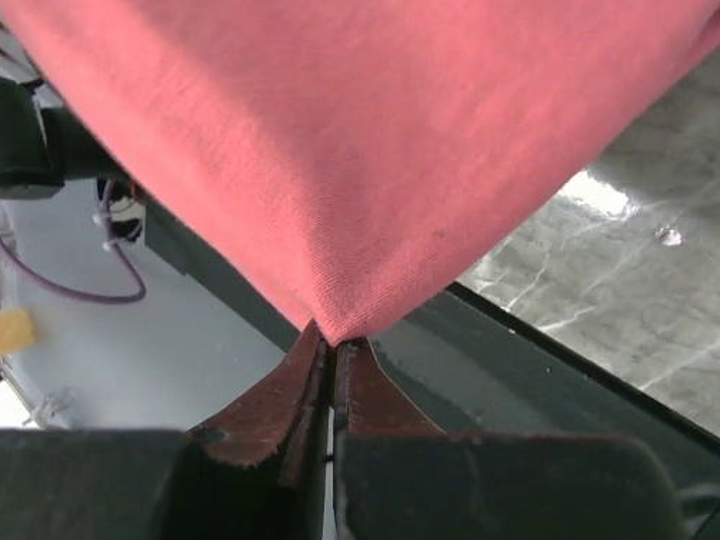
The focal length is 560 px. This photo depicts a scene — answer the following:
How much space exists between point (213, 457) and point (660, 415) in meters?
0.275

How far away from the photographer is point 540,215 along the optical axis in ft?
0.916

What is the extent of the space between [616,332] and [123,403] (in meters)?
0.552

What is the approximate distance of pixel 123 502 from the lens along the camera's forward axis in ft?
0.103

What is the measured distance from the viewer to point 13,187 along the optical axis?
0.409 m

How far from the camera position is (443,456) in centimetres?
3.3

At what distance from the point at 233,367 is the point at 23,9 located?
12.51 inches

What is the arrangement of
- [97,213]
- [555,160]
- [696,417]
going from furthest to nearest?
[97,213], [696,417], [555,160]

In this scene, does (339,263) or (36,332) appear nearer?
(339,263)

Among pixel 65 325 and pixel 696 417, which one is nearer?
pixel 696 417

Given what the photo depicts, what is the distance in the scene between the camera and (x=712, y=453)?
25.3 centimetres

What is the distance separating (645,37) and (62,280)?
67.2cm

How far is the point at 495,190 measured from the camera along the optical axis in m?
0.164

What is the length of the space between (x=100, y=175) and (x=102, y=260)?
0.138 m

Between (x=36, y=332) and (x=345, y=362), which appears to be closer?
(x=345, y=362)

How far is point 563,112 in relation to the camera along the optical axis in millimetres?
174

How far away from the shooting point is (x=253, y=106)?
176mm

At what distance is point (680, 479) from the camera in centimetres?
26.3

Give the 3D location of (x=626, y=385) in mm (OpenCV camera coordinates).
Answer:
(128, 55, 271)

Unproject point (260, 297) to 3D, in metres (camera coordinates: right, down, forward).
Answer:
(-0.075, 0.021, 0.426)

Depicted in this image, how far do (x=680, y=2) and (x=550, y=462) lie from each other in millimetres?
205

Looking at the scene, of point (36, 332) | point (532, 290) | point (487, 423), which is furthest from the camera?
point (36, 332)

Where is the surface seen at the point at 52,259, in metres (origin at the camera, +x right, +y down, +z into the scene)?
(-0.374, -0.013, 0.675)
